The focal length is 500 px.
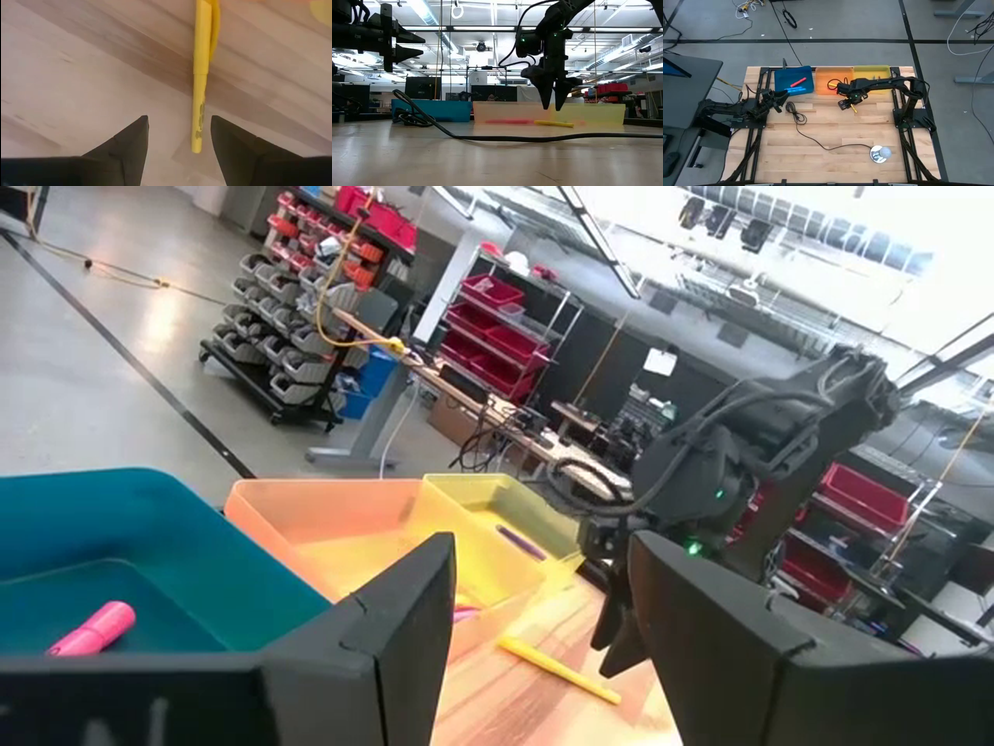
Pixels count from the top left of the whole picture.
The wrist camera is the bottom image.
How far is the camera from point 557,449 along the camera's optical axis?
2.26m

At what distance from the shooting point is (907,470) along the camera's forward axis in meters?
3.98

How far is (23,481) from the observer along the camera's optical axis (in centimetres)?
26.5

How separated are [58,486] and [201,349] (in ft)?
11.17

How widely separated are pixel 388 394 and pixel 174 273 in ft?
8.59

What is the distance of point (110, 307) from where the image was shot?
3212mm

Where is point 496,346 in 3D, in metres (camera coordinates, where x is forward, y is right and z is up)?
(5.187, -0.052, 1.287)

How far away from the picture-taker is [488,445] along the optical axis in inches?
121.25

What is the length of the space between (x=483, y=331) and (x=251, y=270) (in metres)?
2.58

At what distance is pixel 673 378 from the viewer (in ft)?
15.97

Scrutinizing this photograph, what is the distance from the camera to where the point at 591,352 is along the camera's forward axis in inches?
200.29

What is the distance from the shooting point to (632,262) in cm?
519.1

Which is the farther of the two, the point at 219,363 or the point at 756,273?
the point at 756,273

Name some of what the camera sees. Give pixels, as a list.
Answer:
- purple marker [520, 544]

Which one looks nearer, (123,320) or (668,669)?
(668,669)

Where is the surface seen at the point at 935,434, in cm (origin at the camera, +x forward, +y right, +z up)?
(407.6, 356.0, 29.8)

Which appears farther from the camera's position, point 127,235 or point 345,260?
point 127,235

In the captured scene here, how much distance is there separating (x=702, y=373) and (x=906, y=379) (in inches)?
61.87
